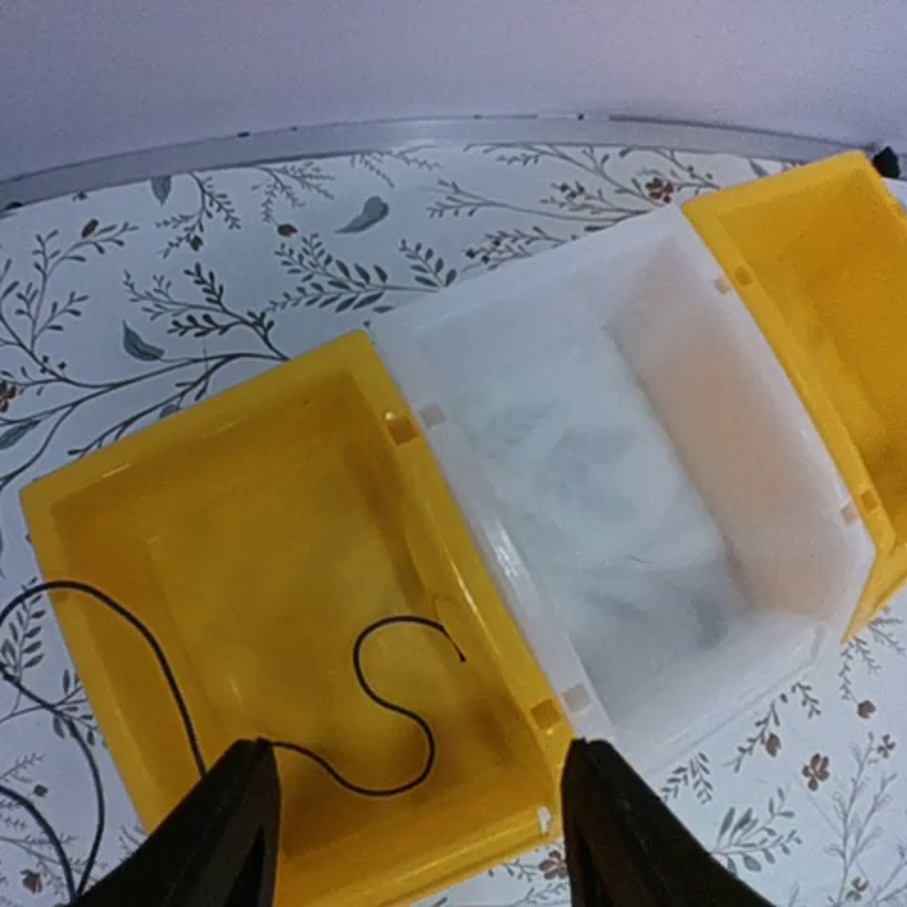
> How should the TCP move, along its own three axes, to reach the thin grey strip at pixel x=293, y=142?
6.9 centimetres to the left, then 9.8 centimetres up, then 29.3 centimetres forward
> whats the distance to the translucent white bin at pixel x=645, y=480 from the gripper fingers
approx. 19.6 centimetres
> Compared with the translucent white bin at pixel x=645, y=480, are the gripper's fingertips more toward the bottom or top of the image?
bottom
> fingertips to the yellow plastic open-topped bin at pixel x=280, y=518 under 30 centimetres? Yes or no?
yes
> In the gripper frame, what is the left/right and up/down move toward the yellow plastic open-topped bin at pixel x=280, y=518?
5.5 centimetres to the left, then 4.5 centimetres down
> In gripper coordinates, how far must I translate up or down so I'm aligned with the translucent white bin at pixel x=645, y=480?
3.9 centimetres down
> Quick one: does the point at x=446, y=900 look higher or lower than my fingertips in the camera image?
lower
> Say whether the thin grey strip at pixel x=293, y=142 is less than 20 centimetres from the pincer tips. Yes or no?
no
